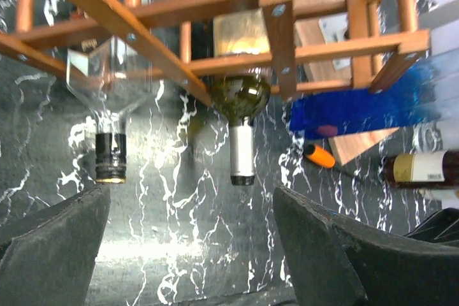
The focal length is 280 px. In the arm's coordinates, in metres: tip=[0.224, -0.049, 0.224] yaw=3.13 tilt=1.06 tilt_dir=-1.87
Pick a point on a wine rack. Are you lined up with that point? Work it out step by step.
Wine rack: at (127, 19)
Where the gripper would land, going straight down: (112, 186)
Error right in the picture ≈ -0.029 m (measured parallel to the ground, though from here the point appears right of the landing spot)
Error up in the picture ≈ 0.109 m
Picture right, in the arm's axes = (cos(yaw), sin(yaw)) = (cos(3.13), sin(3.13)) = (-1.000, 0.012)
Picture up, in the arm's axes = (-sin(yaw), cos(yaw)) = (-0.012, -1.000)
Move = error right × picture right + error up × picture up = -0.029 × (-1.000, 0.012) + 0.109 × (-0.012, -1.000) = (0.028, -0.109) m
Target = tip + move = (0.224, -0.049) + (0.028, -0.109) = (0.252, -0.158) m
Length of the move = √(0.028² + (-0.109)²) = 0.113 m
Lined up (within 0.02 m)? 0.113 ≥ 0.02, so no
